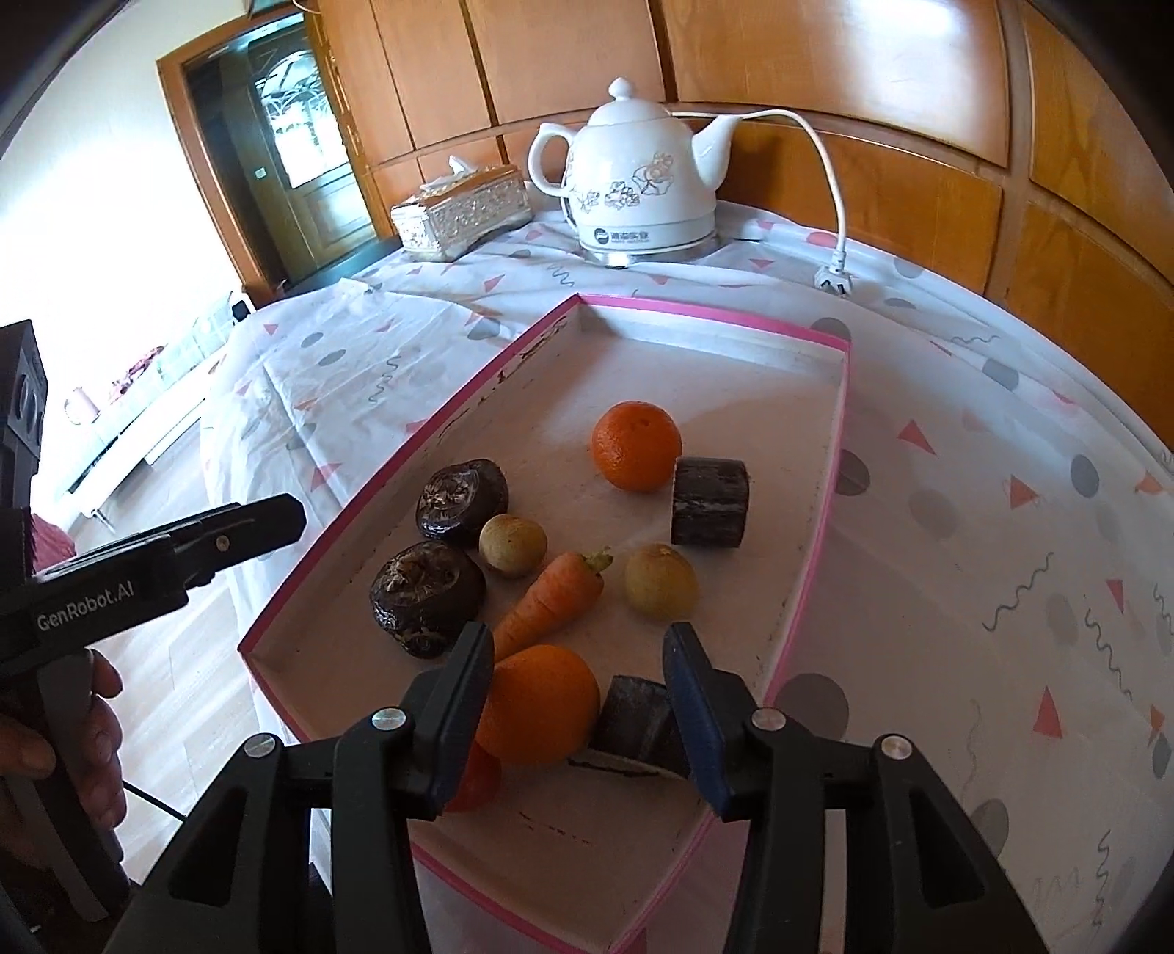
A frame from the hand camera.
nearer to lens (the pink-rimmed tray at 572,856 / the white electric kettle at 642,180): pink-rimmed tray
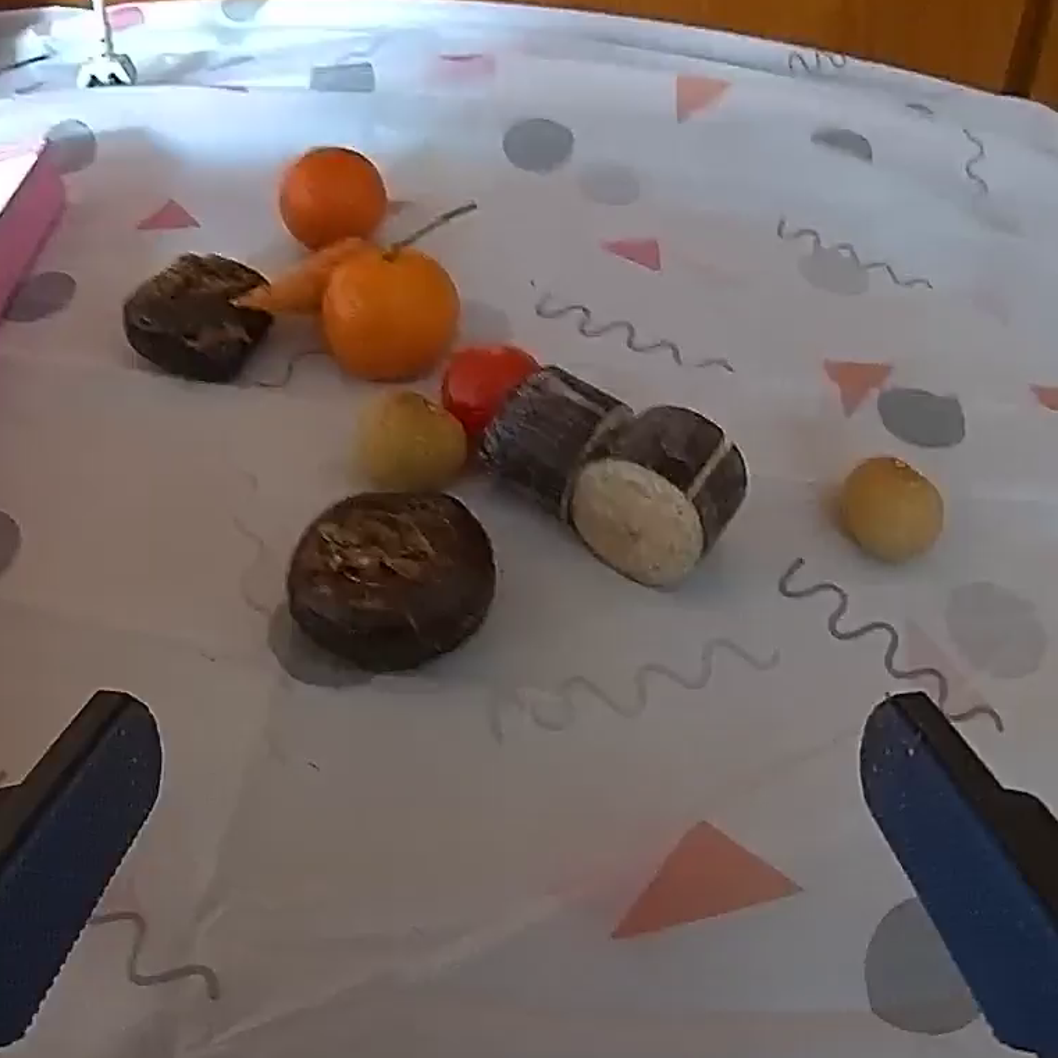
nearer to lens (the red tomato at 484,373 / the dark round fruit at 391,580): dark round fruit
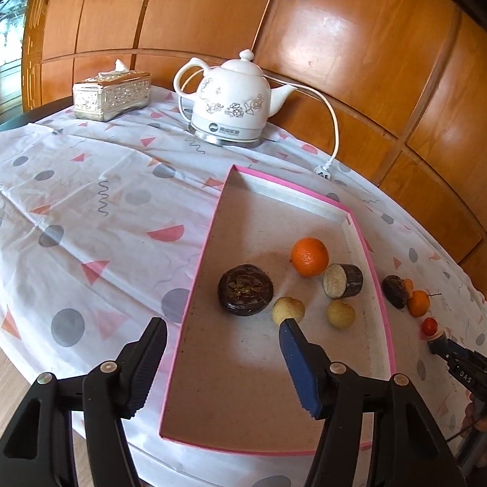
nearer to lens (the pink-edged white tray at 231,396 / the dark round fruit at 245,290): pink-edged white tray
